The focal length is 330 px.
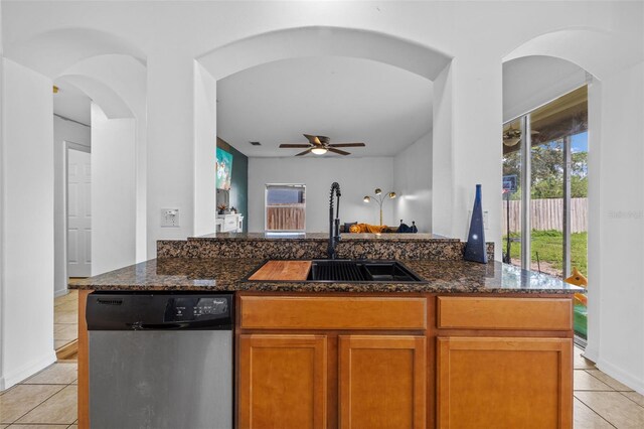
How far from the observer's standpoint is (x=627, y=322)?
2.19 m

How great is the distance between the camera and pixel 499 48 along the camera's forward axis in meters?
1.90

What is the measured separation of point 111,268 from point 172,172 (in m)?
2.00

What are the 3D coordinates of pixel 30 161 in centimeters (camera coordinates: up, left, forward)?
(36, 197, 223)

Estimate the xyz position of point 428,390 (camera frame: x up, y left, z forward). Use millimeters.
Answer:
(-697, -421, 1306)

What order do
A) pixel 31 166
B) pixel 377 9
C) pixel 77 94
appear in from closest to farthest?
pixel 377 9
pixel 31 166
pixel 77 94

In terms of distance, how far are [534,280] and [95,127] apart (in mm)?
3844

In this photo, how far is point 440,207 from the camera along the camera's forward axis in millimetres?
2104

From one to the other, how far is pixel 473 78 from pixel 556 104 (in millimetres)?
1782

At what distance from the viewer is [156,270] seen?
5.22 ft

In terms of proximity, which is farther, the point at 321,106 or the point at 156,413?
the point at 321,106

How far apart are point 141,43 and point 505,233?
13.6 ft

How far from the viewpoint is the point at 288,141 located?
6562 millimetres

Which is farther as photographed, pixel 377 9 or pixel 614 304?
pixel 614 304

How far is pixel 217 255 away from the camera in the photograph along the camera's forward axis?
195 centimetres

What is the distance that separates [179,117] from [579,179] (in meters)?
3.46

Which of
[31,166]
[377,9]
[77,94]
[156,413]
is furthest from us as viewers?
[77,94]

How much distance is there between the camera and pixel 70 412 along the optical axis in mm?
1882

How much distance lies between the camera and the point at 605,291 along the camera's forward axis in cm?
236

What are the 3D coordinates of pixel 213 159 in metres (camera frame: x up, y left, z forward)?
(0.37, 0.73, 2.23)

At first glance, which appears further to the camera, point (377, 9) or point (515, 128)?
point (515, 128)

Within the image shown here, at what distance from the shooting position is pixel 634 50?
200cm

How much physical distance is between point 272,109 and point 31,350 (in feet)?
11.6
